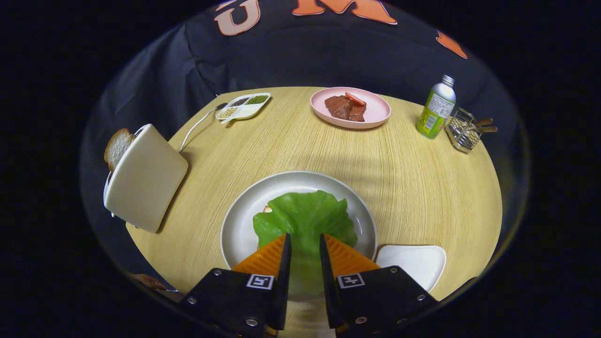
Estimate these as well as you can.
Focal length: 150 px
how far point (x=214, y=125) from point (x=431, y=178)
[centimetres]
The straight-line distance between point (x=214, y=125) and point (x=431, y=178) is 57.2 cm.

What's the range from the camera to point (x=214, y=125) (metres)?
Point (x=214, y=125) sits 0.392 m from the camera.

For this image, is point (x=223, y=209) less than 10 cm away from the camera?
no

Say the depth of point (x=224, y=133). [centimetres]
Relative to the camera, point (x=224, y=133) sits at a depth of 35.5 cm.

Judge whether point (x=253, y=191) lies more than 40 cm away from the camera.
no

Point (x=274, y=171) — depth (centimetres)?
Point (x=274, y=171) has a depth from the camera of 26.4 cm.

